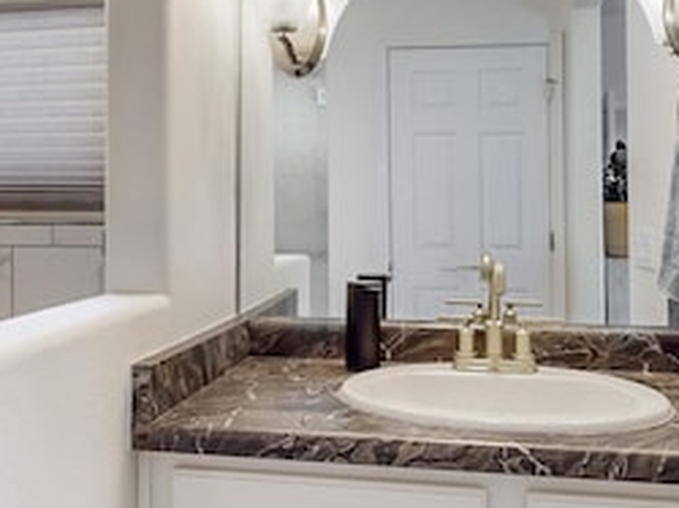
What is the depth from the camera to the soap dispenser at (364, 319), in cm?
171.2
